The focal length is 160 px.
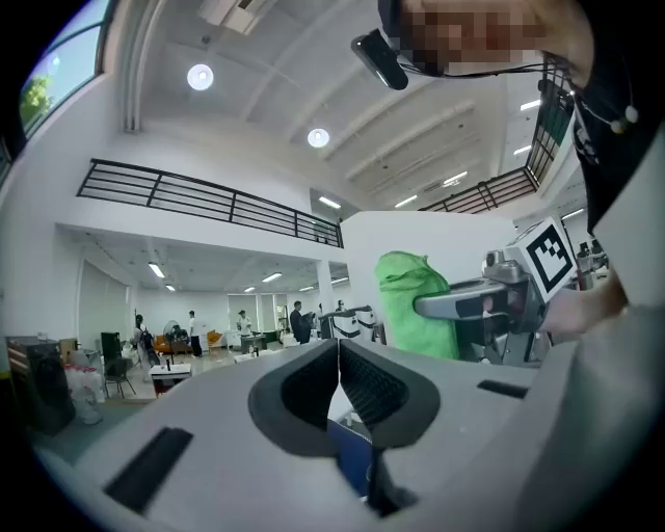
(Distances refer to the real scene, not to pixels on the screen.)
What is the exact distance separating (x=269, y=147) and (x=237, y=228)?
2.83 meters

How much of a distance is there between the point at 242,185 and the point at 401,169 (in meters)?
5.93

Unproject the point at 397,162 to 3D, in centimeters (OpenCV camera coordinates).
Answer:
(249.2, -402.0, 532.3)

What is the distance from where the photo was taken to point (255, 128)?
323.0 cm

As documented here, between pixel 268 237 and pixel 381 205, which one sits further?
pixel 381 205

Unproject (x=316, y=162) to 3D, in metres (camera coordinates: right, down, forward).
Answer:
(-0.622, -3.502, 4.833)

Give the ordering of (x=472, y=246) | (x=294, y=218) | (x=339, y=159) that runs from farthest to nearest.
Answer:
(x=339, y=159)
(x=294, y=218)
(x=472, y=246)

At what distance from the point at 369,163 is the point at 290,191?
3.32m

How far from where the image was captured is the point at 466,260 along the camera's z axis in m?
2.49

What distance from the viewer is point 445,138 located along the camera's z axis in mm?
4101

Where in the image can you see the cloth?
(408, 306)

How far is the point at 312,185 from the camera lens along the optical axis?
4.54 m

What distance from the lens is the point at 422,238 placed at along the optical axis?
3.03 m

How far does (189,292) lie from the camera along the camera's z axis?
16.545 feet

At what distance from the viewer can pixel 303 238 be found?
12.260 feet

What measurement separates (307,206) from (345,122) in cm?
286.8

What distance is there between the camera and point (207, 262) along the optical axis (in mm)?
3026

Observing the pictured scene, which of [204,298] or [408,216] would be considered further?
[204,298]
